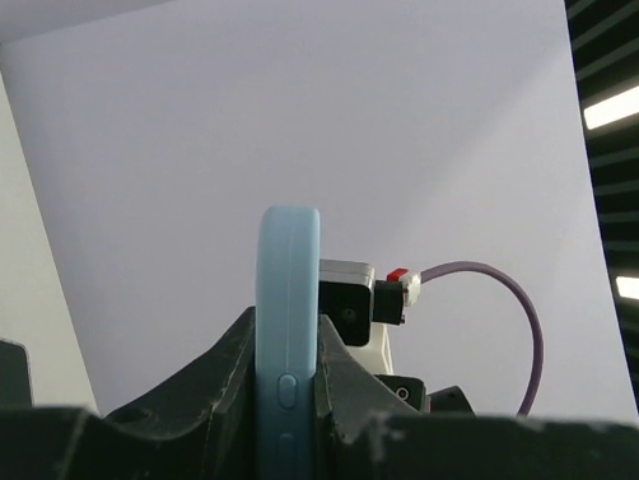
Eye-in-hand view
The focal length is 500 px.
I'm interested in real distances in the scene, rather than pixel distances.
dist the point at (236, 410) to the point at (393, 102): 33.1 inches
camera-to-point at (141, 162) distance: 31.5 inches
camera range to the point at (208, 141): 32.1 inches
camera-to-point at (460, 134) distance: 35.0 inches
